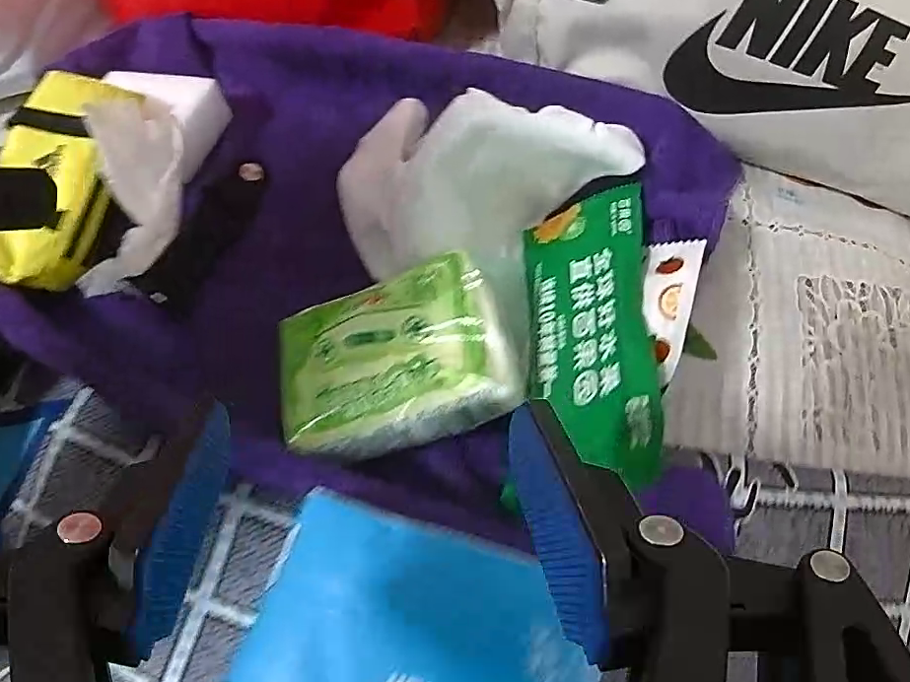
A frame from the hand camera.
If you covered the half of the photo that doesn't show the dark green snack packet at (595, 325), which half would stay visible, right or left?
right
If this image were mirrored left-to-right, would the dark green snack packet at (595, 325) then be to the right or left of the light green tissue pack?
left
Would swinging the camera right bring the yellow pouch closer to the middle of the image?
no
To keep a napkin apart from the purple cloth at (318, 138), which side of the photo, right or left, should it be placed on?
right
If the photo were rotated 180 degrees, which side of the light green tissue pack would the yellow pouch be on, left or right?
right
With pixel rows counted downward from the top edge, which has the smaller row number, the yellow pouch or the light green tissue pack?
the yellow pouch
